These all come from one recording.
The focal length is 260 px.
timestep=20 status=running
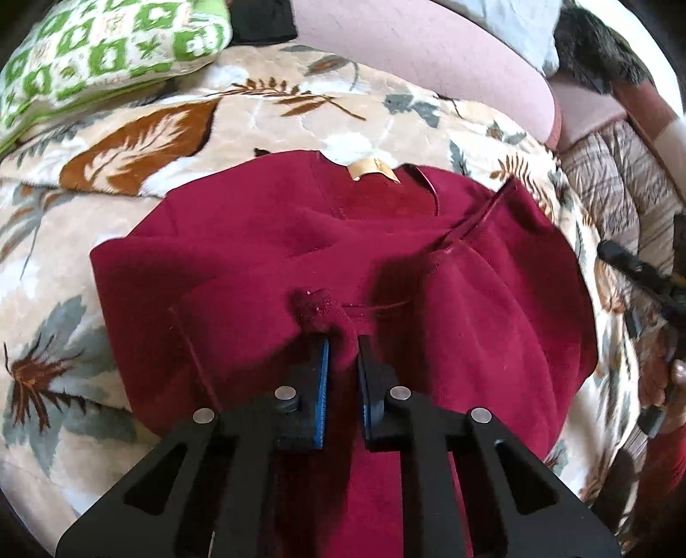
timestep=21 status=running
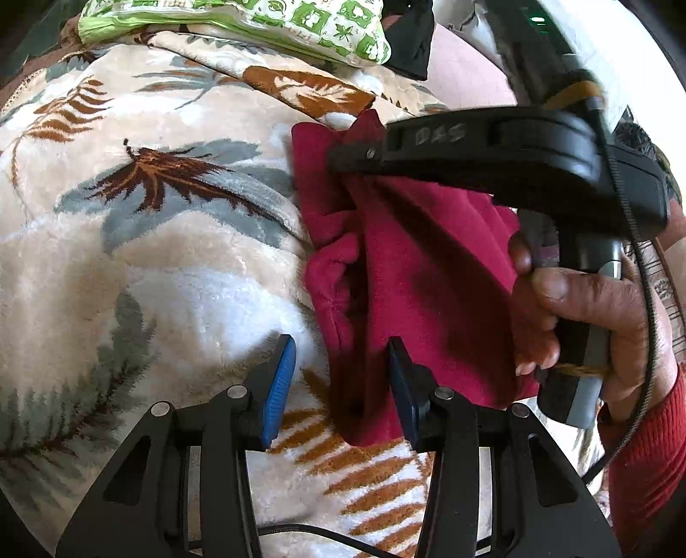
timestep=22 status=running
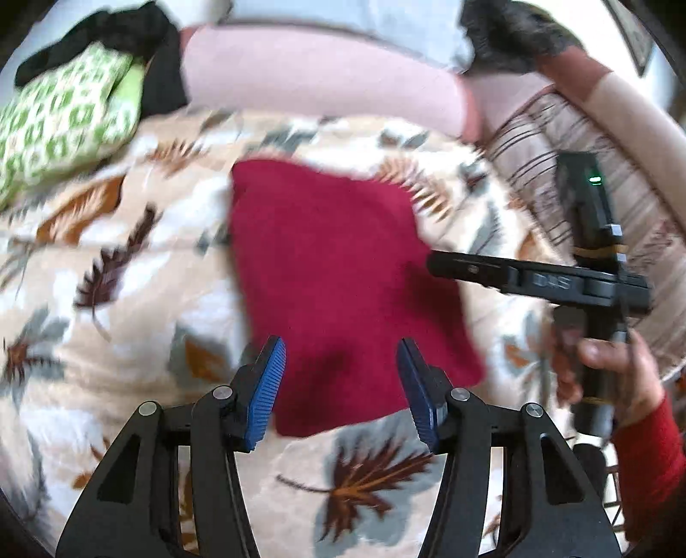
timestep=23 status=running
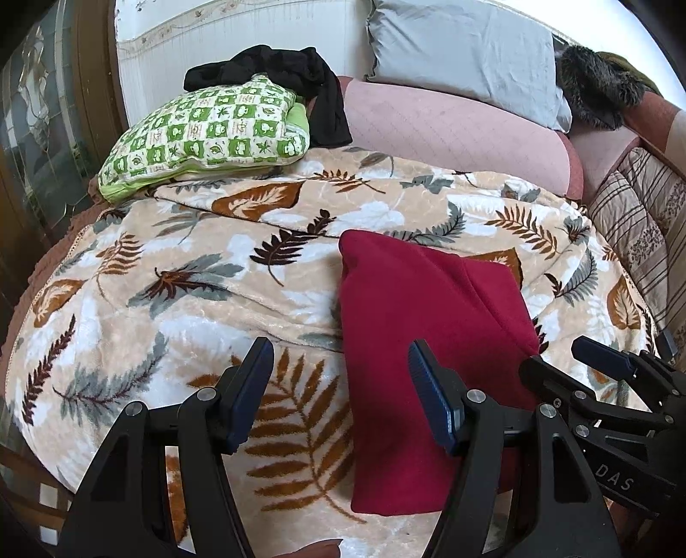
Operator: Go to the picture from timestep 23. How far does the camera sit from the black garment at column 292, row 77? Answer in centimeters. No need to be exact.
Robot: 48
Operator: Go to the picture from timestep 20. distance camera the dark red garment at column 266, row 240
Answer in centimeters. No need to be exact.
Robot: 14
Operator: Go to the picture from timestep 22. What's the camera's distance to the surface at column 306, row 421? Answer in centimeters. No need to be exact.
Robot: 17
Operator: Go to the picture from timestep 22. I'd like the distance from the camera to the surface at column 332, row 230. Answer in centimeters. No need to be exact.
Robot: 22
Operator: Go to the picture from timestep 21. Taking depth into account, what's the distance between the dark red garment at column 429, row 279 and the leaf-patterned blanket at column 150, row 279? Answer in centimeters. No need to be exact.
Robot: 15
